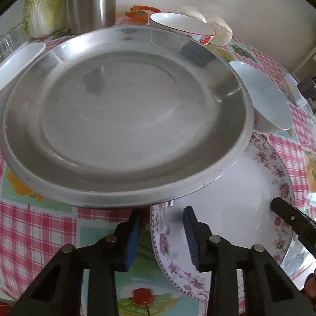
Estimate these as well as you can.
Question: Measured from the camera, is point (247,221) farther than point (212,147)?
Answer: Yes.

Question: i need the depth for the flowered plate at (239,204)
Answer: 13.7 cm.

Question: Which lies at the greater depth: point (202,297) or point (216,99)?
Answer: Point (216,99).

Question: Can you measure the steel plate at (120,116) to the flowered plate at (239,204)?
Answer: 14.6 cm.

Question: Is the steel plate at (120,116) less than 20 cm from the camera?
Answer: Yes.

